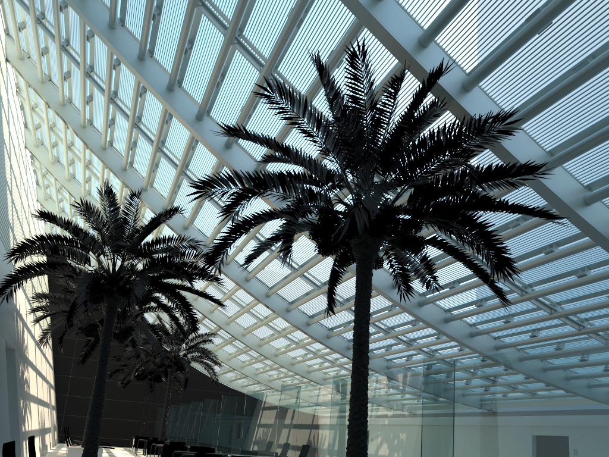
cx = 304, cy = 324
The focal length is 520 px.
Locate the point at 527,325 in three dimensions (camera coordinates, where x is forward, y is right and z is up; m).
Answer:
(14.12, 6.08, -0.02)

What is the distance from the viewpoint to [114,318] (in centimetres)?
1159

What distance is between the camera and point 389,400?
8.62 meters

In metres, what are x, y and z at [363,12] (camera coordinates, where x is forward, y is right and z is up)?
(7.74, 0.88, 4.67)

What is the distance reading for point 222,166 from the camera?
48.1 ft

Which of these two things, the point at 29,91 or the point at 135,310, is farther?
the point at 29,91

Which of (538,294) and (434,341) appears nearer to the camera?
(538,294)

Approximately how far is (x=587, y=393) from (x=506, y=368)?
1162 millimetres

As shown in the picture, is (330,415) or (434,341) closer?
(330,415)

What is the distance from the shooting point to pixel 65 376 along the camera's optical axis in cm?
3336

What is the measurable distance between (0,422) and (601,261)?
12.8 m

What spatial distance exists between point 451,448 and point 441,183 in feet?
12.7

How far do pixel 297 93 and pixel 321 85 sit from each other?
112 centimetres

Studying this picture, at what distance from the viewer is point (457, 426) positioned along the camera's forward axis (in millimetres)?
6949

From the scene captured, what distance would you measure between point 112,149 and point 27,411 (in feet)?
30.3

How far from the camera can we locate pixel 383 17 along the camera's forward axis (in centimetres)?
778

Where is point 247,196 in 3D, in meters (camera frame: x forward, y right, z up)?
(8.14, -0.89, 2.02)

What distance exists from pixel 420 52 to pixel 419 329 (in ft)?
30.6

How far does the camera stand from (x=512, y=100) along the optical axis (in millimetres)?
31271

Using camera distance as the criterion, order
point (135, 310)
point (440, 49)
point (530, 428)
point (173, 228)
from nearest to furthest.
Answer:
point (530, 428) → point (440, 49) → point (135, 310) → point (173, 228)

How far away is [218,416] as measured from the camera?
64.2 ft

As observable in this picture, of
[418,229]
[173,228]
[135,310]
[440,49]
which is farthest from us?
[173,228]

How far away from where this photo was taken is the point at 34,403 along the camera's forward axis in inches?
724
